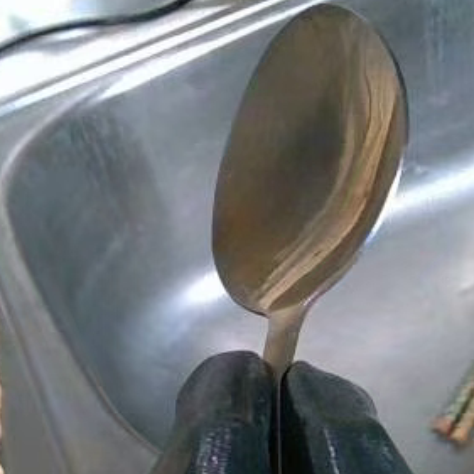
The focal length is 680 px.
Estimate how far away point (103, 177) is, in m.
0.419
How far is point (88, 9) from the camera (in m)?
0.472
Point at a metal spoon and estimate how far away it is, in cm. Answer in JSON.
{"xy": [314, 164], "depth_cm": 12.5}
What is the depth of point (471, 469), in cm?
36.7
